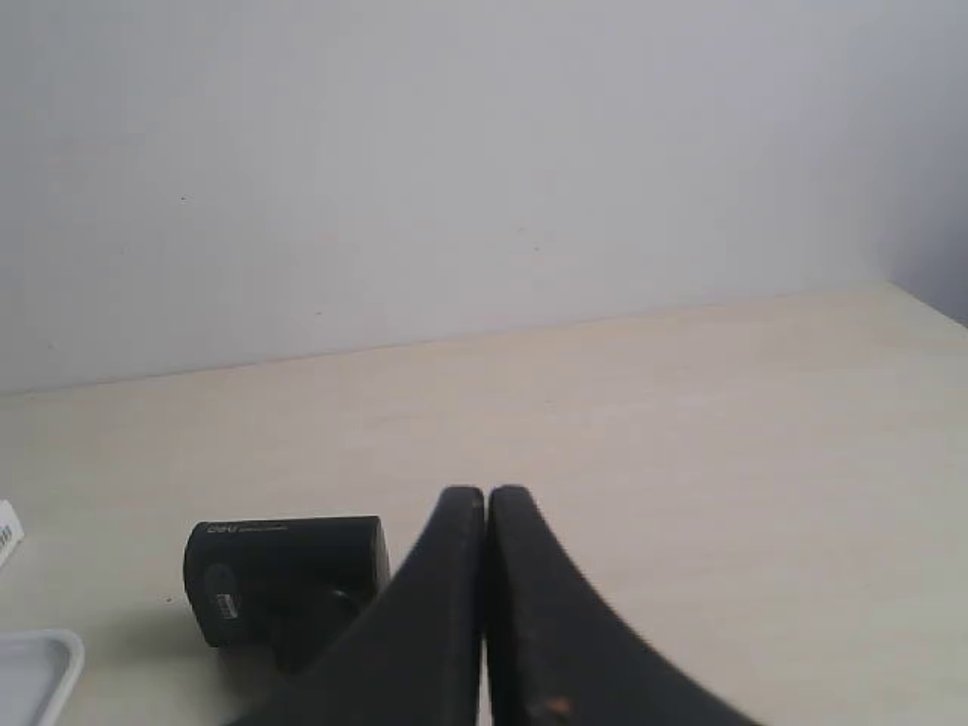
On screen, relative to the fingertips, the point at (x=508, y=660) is lower.
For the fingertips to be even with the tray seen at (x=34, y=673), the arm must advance 20 cm.
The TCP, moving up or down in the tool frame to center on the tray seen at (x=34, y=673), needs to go 22 cm down.
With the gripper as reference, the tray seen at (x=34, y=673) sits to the left.
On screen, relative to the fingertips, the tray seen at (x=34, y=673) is lower.
